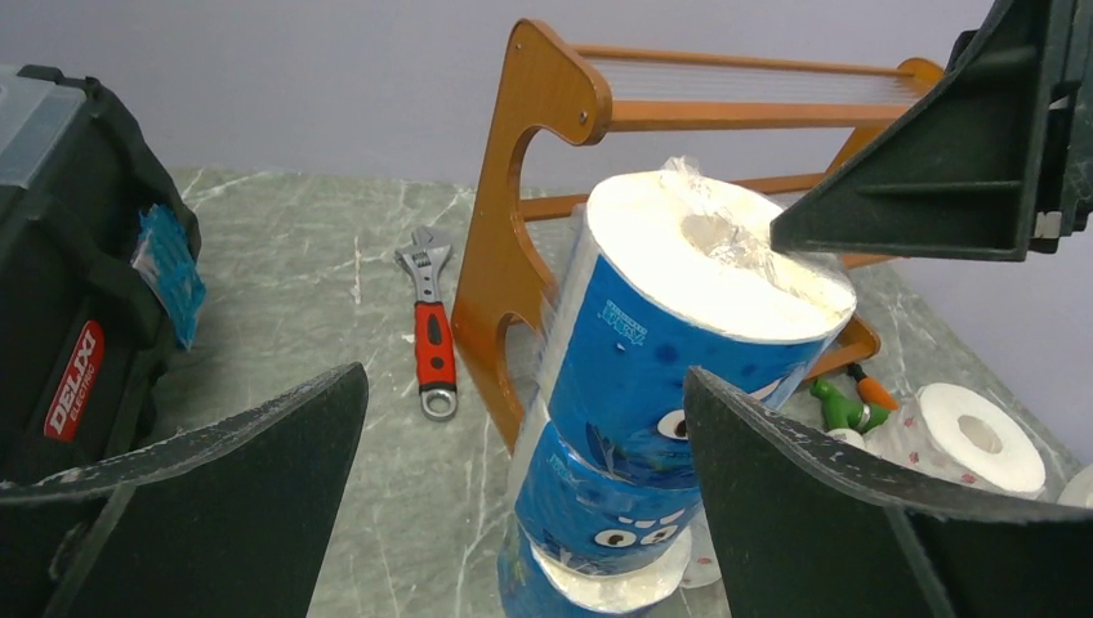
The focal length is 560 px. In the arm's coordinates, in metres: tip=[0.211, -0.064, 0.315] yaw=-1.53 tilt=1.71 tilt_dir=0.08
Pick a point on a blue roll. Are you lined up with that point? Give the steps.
Blue roll: pixel (601, 522)
Spot straight below the gripper: below the image
Gap right in the image ≈ 0.072 m
Gap up in the image ≈ 0.035 m
Image right, in the arm's axes = (cos(yaw), sin(yaw)) = (cos(-1.53), sin(-1.53)) = (0.041, -0.999)
Image up, in the arm's axes = (-sin(yaw), cos(yaw)) = (0.999, 0.041)
Move = gap right · image right + gap up · image up = 0.072 · (0.041, -0.999) + 0.035 · (0.999, 0.041) = (0.038, -0.070) m
Goal = tip + move = (0.211, -0.064) + (0.038, -0.070) = (0.249, -0.134) m
Distance to move = √(0.038² + (-0.070)²) = 0.080 m
Lined up (within 0.02 m)? 0.080 ≥ 0.02, so no
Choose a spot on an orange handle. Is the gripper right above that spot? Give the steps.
Orange handle: pixel (435, 353)
Spot straight below the gripper: below the image
Gap right in the image ≈ -0.024 m
Gap up in the image ≈ 0.258 m
Image right, in the arm's axes = (cos(yaw), sin(yaw)) = (cos(-1.53), sin(-1.53)) = (0.041, -0.999)
Image up, in the arm's axes = (-sin(yaw), cos(yaw)) = (0.999, 0.041)
Move = gap right · image right + gap up · image up = -0.024 · (0.041, -0.999) + 0.258 · (0.999, 0.041) = (0.257, 0.035) m
Goal = tip + move = (0.211, -0.064) + (0.257, 0.035) = (0.468, -0.029) m
Distance to move = √(0.257² + 0.035²) = 0.259 m
Lined up (within 0.02 m)? 0.259 ≥ 0.02, so no
